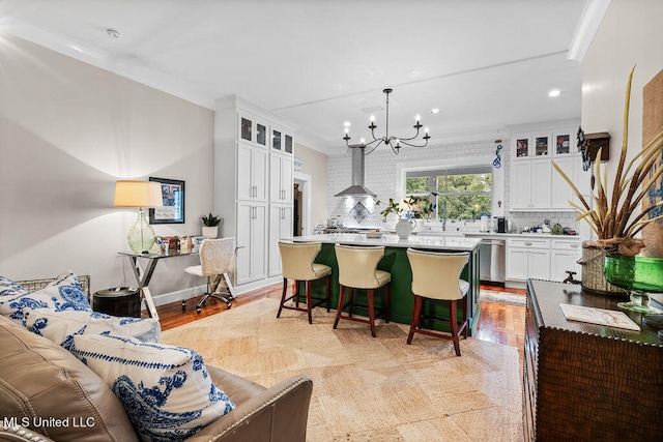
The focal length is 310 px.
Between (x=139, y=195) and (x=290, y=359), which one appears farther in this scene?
(x=139, y=195)

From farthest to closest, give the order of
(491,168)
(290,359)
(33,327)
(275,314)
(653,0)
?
(491,168) → (275,314) → (290,359) → (653,0) → (33,327)

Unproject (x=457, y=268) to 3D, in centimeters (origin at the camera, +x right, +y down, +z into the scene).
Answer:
(104, 39, 255)

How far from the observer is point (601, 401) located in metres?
0.89

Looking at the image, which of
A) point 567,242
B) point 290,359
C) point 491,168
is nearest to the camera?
point 290,359

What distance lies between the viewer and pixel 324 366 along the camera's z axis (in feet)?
7.98

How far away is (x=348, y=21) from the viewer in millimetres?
2666

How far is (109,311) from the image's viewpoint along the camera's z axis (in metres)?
2.64

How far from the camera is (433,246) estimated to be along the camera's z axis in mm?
2996

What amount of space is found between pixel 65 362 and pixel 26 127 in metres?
3.23

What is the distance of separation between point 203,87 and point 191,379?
422 centimetres

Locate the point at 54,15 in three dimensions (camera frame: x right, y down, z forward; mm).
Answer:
(-2397, -1783, 2682)

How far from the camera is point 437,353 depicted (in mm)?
2662

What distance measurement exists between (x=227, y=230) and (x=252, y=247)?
1.65 ft

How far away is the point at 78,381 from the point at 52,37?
12.2ft

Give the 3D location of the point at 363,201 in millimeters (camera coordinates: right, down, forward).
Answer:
(754, -469, 7395)

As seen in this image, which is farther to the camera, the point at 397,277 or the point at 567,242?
the point at 567,242

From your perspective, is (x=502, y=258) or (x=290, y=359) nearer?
(x=290, y=359)

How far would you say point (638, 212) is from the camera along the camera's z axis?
5.80 ft

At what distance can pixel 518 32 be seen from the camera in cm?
282

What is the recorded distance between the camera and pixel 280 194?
5.45 m

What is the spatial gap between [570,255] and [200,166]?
583 centimetres

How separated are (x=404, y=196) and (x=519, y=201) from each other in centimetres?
224
